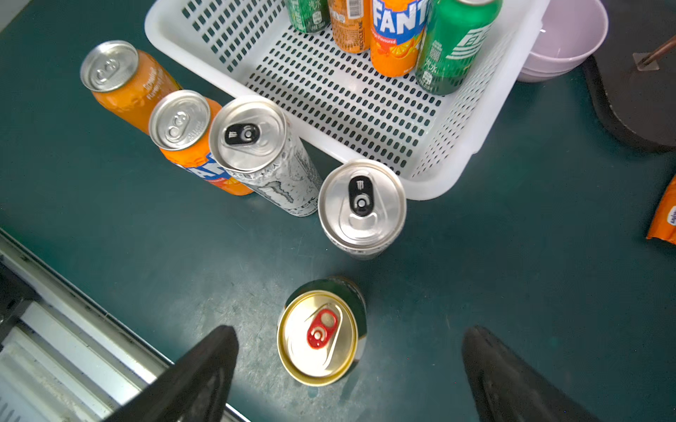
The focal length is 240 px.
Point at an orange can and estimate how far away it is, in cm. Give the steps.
Pixel: (127, 81)
Opposite edges: (107, 108), (147, 54)
Size in the image = √((147 - 107)² + (108 - 54)²) = 67 px
Real size ≈ 6.1 cm
Distance = focal length · real size / size in the image = 240 · 6.1 / 67 = 21.9 cm
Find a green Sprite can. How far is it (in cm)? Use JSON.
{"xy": [461, 19], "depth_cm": 22.2}
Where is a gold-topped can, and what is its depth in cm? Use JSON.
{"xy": [322, 321], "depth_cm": 16.0}
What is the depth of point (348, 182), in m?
0.151
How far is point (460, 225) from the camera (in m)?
0.286
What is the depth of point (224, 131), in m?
0.163
